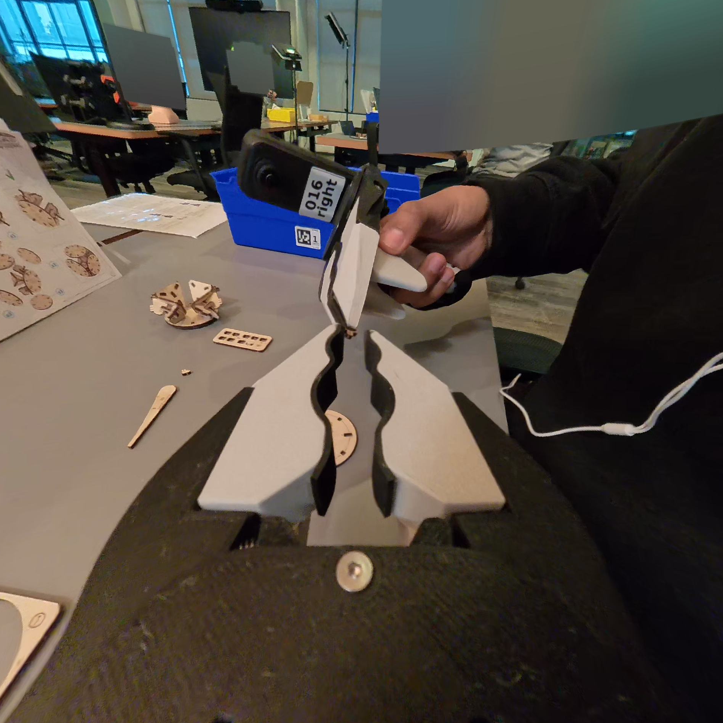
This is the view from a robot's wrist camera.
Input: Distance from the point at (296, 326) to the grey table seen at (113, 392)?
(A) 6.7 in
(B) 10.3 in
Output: (A)
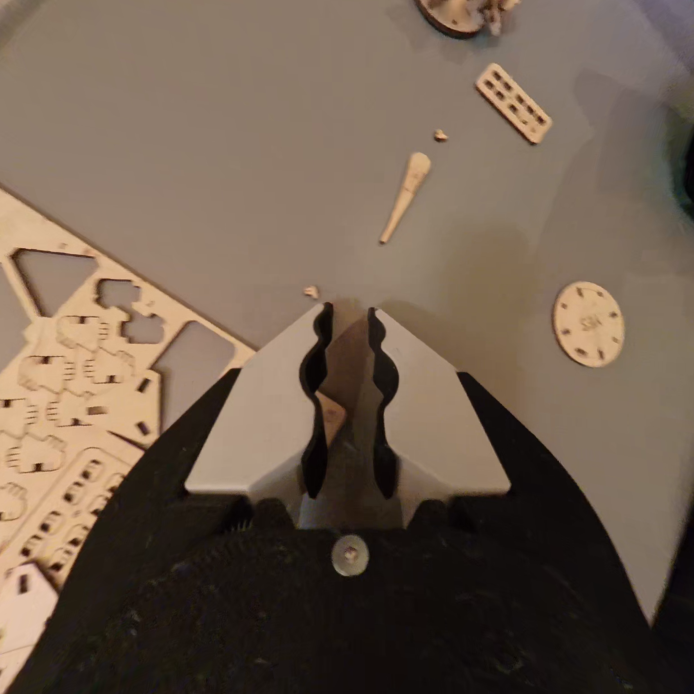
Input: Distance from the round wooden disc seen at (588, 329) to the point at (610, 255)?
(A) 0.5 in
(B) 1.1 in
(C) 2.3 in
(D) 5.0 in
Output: (C)
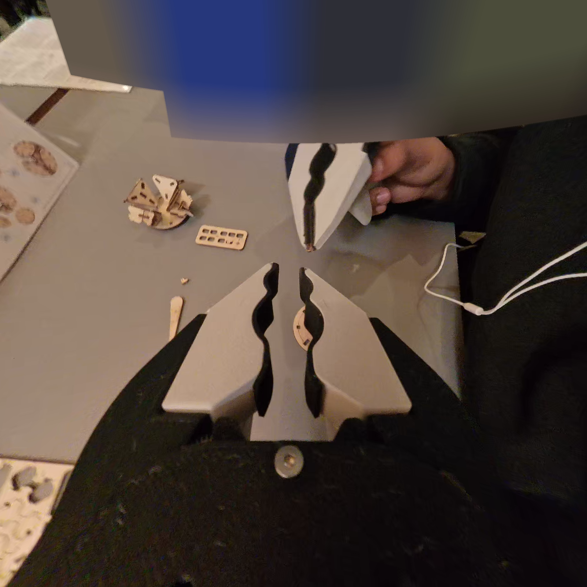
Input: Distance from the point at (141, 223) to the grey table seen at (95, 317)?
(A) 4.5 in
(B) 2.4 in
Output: (A)
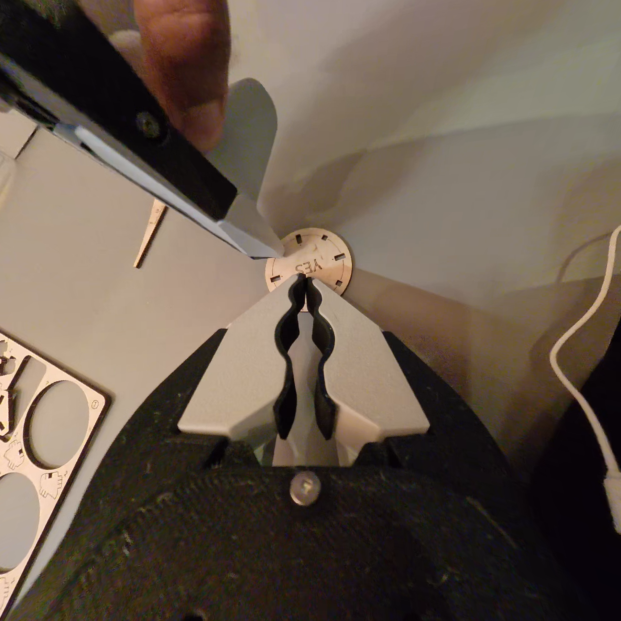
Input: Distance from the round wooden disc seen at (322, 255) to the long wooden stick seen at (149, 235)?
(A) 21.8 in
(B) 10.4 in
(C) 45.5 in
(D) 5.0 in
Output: (D)
